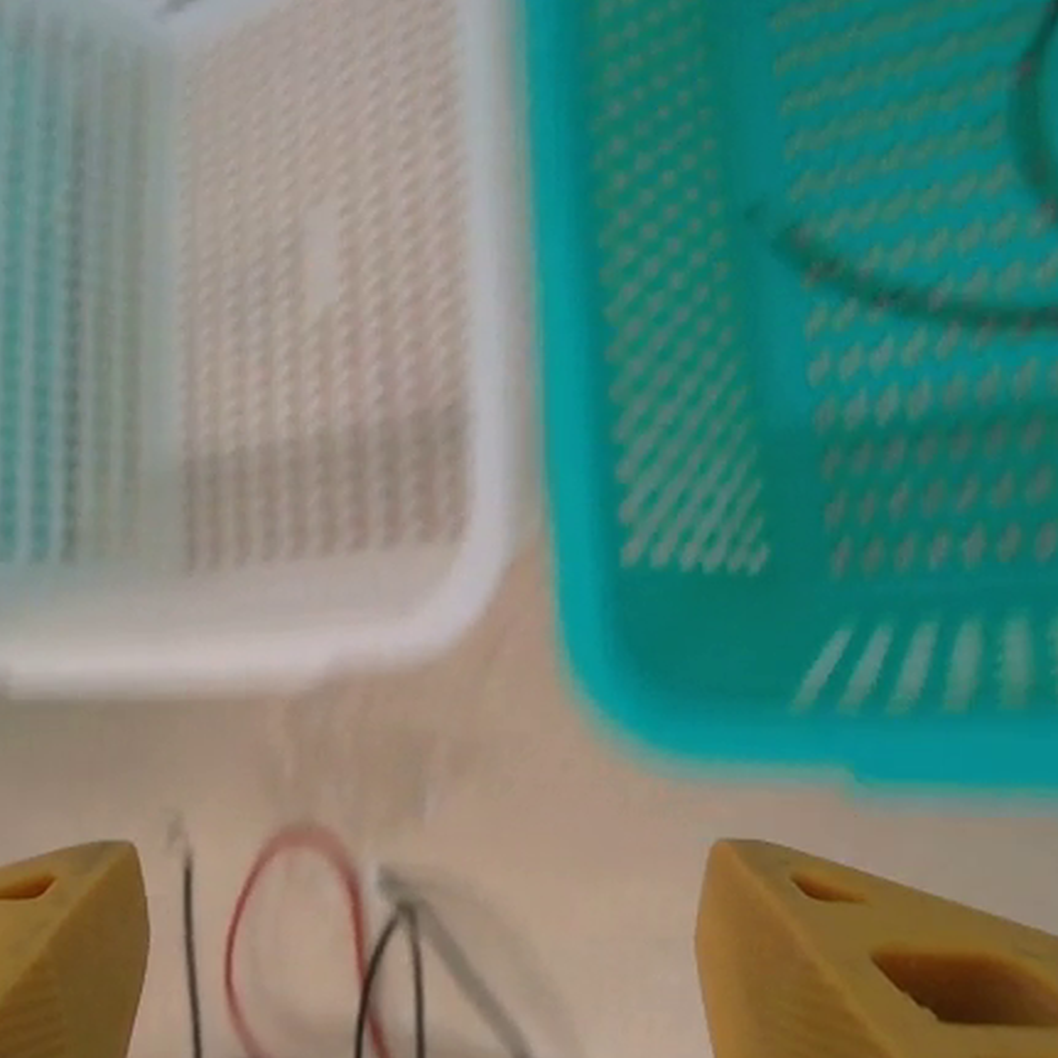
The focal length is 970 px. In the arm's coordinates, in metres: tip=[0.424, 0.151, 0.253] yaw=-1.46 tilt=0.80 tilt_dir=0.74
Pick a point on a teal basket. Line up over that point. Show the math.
Teal basket: pixel (882, 506)
Spot straight below the gripper: (758, 775)
Error right in the picture ~ 0.017 m
Error up in the picture ~ 0.073 m
Picture right, in the arm's axes = (cos(yaw), sin(yaw)) = (cos(-1.46), sin(-1.46)) = (0.111, -0.994)
Picture up, in the arm's axes = (-sin(yaw), cos(yaw)) = (0.994, 0.111)
Move = error right * picture right + error up * picture up = 0.017 * (0.111, -0.994) + 0.073 * (0.994, 0.111) = (0.074, -0.009) m
New position = tip + move = (0.424, 0.151) + (0.074, -0.009) = (0.498, 0.142) m
Distance to move = sqrt(0.074**2 + (-0.009)**2) = 0.075 m
Lined up to begin with (within 0.02 m)? 0.075 >= 0.02, so no
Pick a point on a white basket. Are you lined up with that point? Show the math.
White basket: pixel (222, 285)
Spot straight below the gripper: (758, 775)
Error right in the picture ~ -0.252 m
Error up in the picture ~ 0.203 m
Picture right, in the arm's axes = (cos(yaw), sin(yaw)) = (cos(-1.46), sin(-1.46)) = (0.111, -0.994)
Picture up, in the arm's axes = (-sin(yaw), cos(yaw)) = (0.994, 0.111)
Move = error right * picture right + error up * picture up = -0.252 * (0.111, -0.994) + 0.203 * (0.994, 0.111) = (0.174, 0.273) m
New position = tip + move = (0.424, 0.151) + (0.174, 0.273) = (0.598, 0.424) m
Distance to move = sqrt(0.174**2 + 0.273**2) = 0.324 m
Lined up (within 0.02 m)? 0.324 >= 0.02, so no
